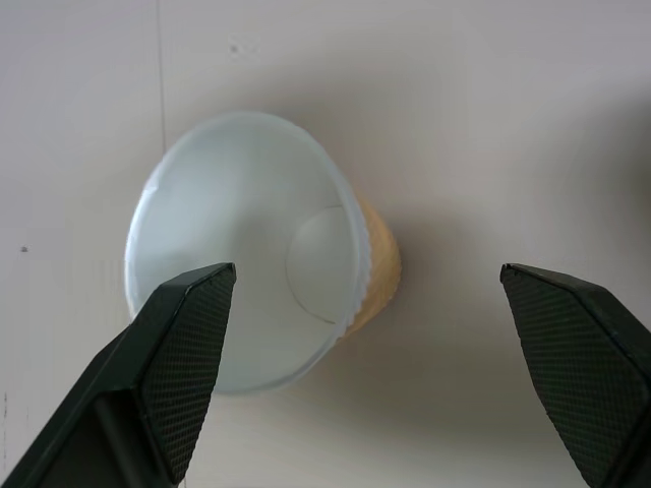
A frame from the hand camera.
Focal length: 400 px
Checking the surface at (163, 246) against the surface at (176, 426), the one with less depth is the surface at (176, 426).
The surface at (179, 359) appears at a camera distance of 6.9 cm.
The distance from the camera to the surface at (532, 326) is 8.9 cm.
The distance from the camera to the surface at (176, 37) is 24.7 cm.
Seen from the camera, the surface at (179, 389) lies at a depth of 6.9 cm.
